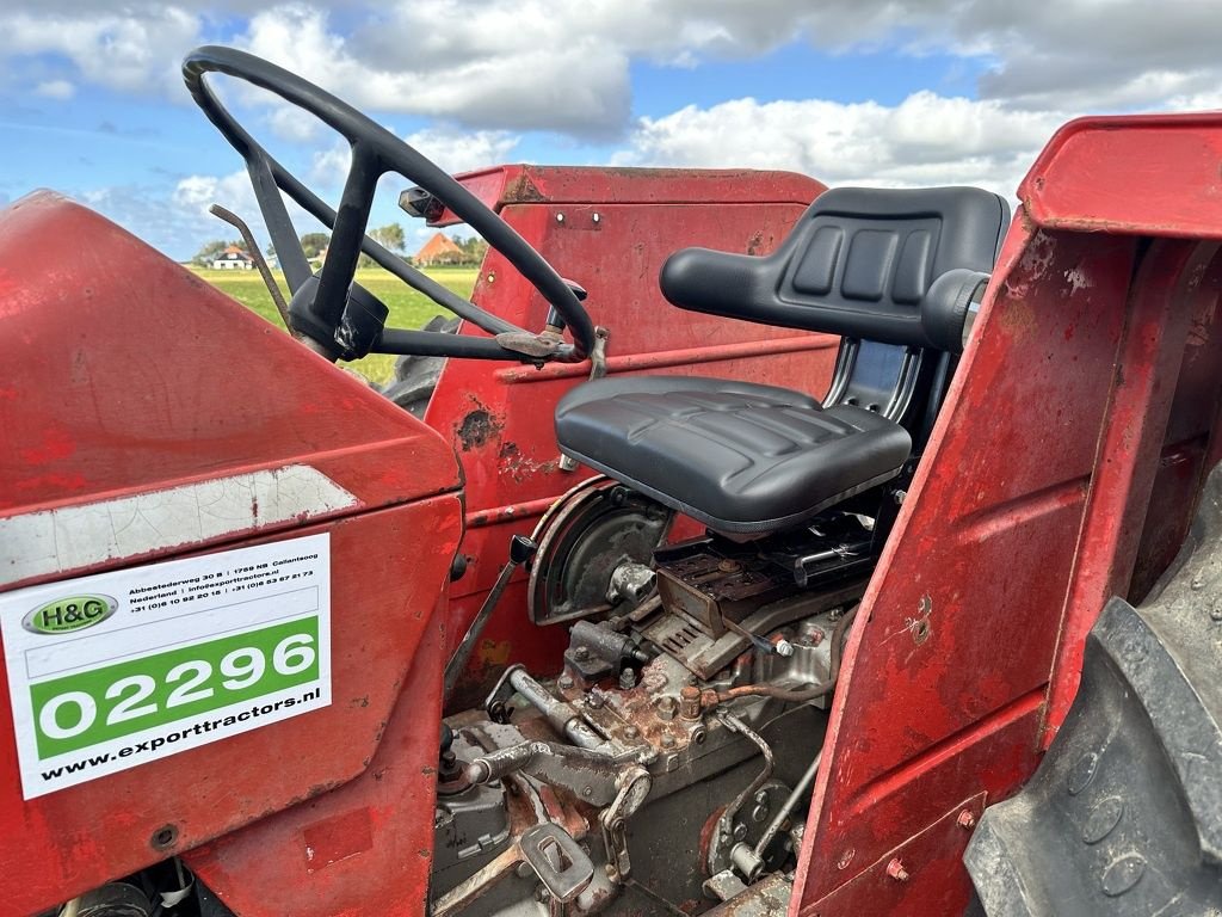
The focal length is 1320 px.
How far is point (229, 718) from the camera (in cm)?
117.4
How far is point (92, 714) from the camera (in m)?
1.11
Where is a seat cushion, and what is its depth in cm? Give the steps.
Location: (729, 448)
Opposite edges: (556, 425), (899, 467)
Size in pixels = √((899 - 556)² + (467 - 425)²) = 346 px
Real size ≈ 43.5 cm
Distance from the camera = focal length · real size / size in pixels = 1320 · 43.5 / 346 = 166.0 cm
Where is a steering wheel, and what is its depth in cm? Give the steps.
Location: (337, 288)
Opposite edges: (183, 74), (578, 361)
Size in pixels = √((578 - 183)² + (361 - 74)²) = 488 px
Real size ≈ 49.2 cm
Distance from the camera = focal length · real size / size in pixels = 1320 · 49.2 / 488 = 133.1 cm
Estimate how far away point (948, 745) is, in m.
1.41
